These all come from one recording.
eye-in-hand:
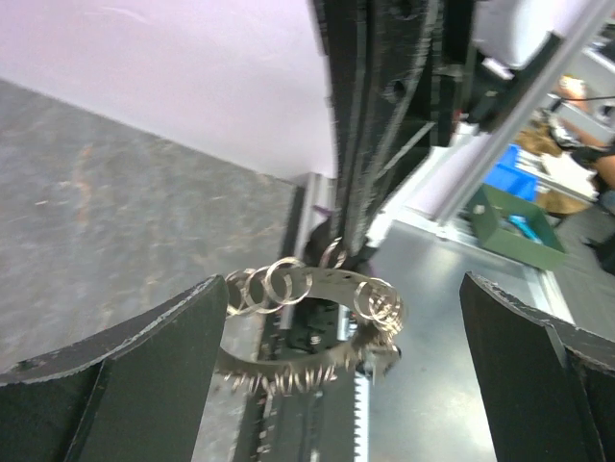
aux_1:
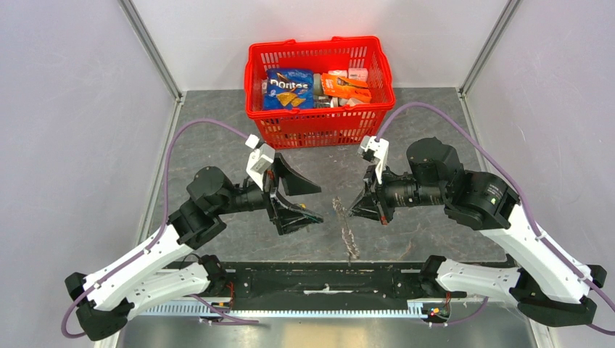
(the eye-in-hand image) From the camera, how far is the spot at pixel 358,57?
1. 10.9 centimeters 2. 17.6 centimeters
2. 17.6 centimeters
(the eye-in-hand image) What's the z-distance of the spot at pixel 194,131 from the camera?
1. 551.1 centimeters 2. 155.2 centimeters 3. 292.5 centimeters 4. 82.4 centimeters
4. 82.4 centimeters
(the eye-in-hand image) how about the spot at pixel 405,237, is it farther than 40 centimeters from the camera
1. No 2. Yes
2. Yes
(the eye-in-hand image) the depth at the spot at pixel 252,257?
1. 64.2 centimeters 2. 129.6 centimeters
1. 64.2 centimeters
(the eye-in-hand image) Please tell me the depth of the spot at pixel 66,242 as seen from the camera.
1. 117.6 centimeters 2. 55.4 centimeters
2. 55.4 centimeters
